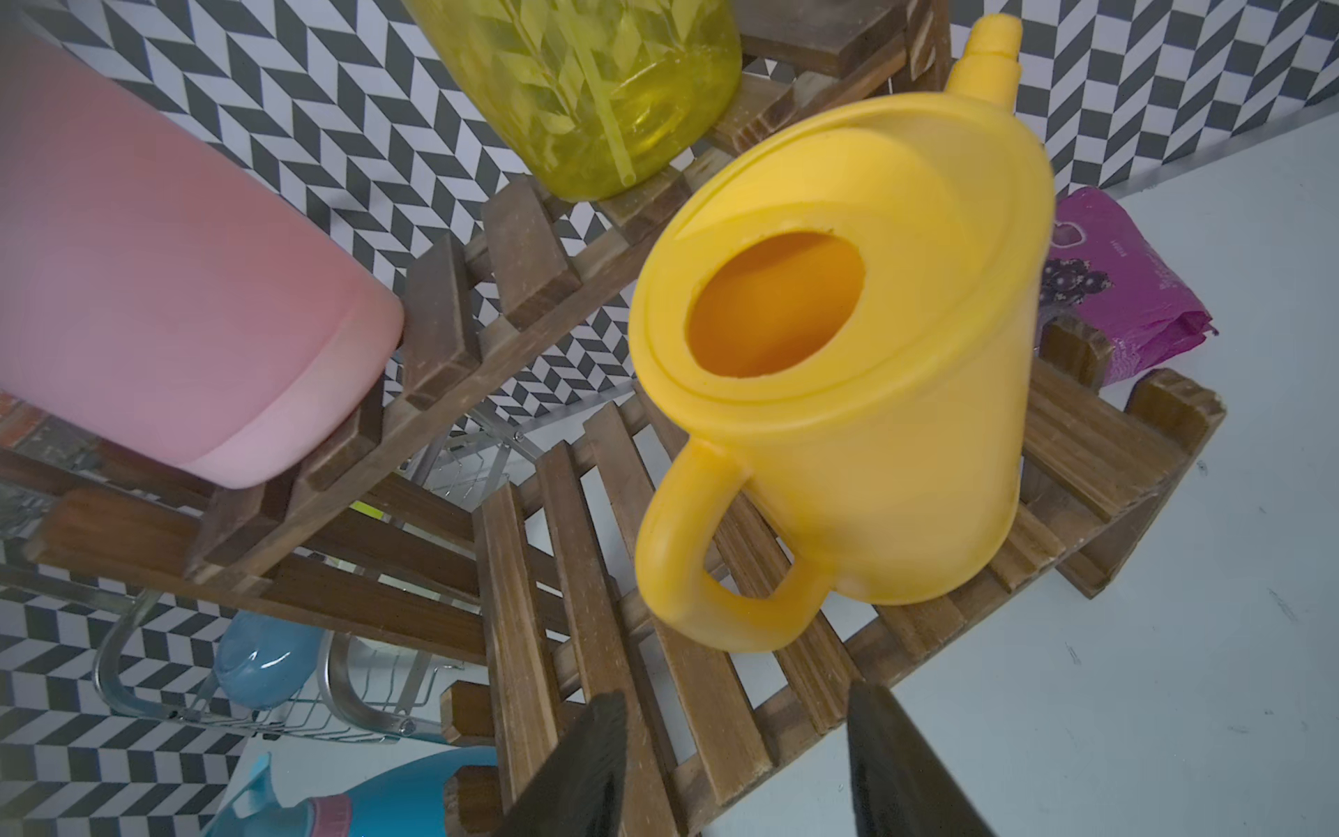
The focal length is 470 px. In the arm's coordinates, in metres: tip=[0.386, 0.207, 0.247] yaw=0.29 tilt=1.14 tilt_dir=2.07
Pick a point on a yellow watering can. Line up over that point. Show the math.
Yellow watering can: at (870, 348)
Going straight down, the gripper lands at: (824, 744)
Gap right in the image: about 0.044 m
Gap up in the image: about 0.049 m
Image right, in the arm's axes = (cos(yaw), sin(yaw)) = (cos(0.29), sin(0.29)) = (0.958, 0.286)
Image up, in the arm's axes = (-sin(yaw), cos(yaw)) = (-0.286, 0.958)
Move = gap right * image right + gap up * image up = 0.044 * (0.958, 0.286) + 0.049 * (-0.286, 0.958) = (0.028, 0.060) m
Target = tip + move = (0.386, 0.207) + (0.028, 0.060) = (0.414, 0.267) m
Distance to move = sqrt(0.028^2 + 0.060^2) = 0.066 m
Lined up to begin with (within 0.02 m)? 0.066 >= 0.02, so no
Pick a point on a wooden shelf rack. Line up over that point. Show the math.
Wooden shelf rack: at (579, 580)
Going straight down, the gripper lands at: (824, 744)
Gap right in the image: about -0.115 m
Gap up in the image: about 0.070 m
Image right, in the arm's axes = (cos(yaw), sin(yaw)) = (cos(0.29), sin(0.29)) = (0.958, 0.286)
Image up, in the arm's axes = (-sin(yaw), cos(yaw)) = (-0.286, 0.958)
Move = gap right * image right + gap up * image up = -0.115 * (0.958, 0.286) + 0.070 * (-0.286, 0.958) = (-0.130, 0.034) m
Target = tip + move = (0.386, 0.207) + (-0.130, 0.034) = (0.256, 0.241) m
Distance to move = sqrt((-0.130)^2 + 0.034^2) = 0.134 m
Lined up to begin with (within 0.02 m)? 0.134 >= 0.02, so no
